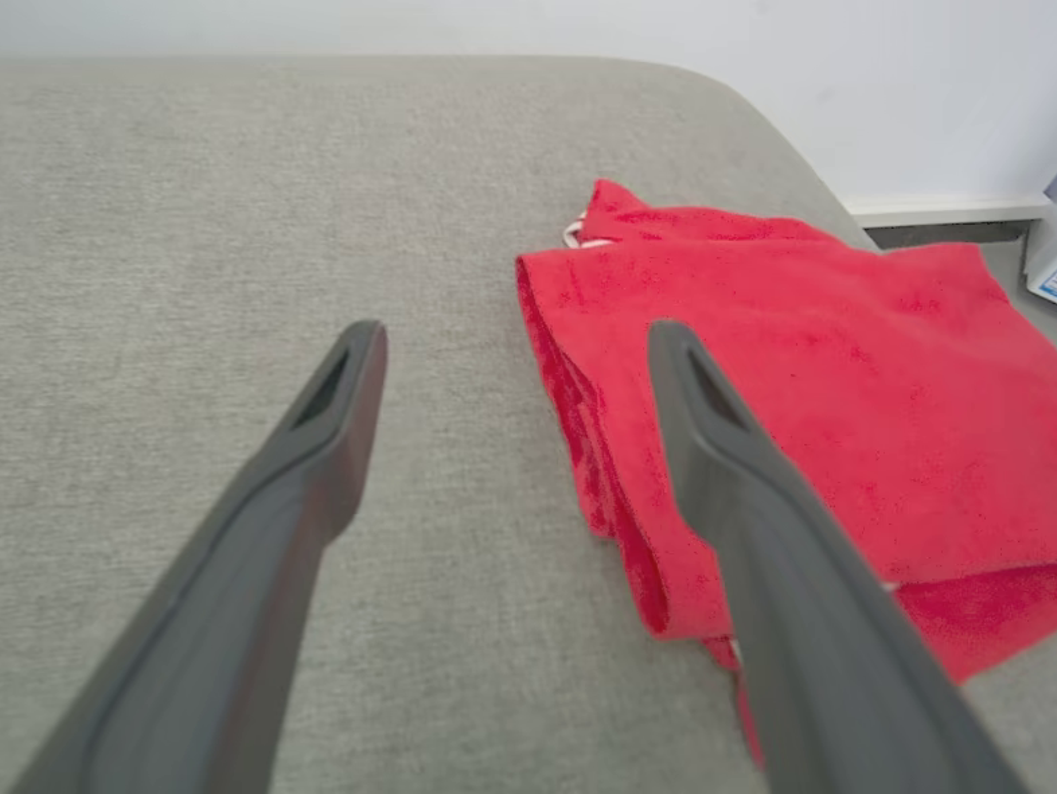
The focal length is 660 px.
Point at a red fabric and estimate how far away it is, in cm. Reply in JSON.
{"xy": [939, 425], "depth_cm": 20.0}
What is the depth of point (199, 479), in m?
0.188
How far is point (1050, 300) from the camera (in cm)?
80.9
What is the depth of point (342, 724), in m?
0.155
